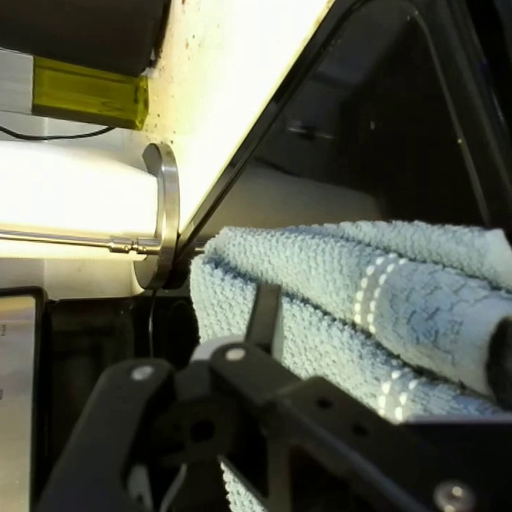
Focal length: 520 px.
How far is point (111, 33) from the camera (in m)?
0.59
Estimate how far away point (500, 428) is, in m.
0.10
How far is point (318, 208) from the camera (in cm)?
29.9
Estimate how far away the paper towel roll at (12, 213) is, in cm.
52.5
